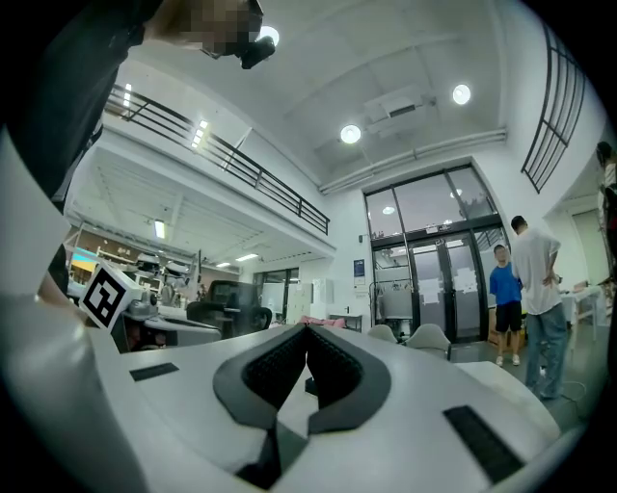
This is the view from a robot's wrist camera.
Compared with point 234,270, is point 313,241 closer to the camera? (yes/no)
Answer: yes
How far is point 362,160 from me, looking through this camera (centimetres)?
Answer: It's 426 centimetres away.
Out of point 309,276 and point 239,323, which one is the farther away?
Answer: I think point 309,276.
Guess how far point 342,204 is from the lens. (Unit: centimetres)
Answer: Approximately 448 centimetres.
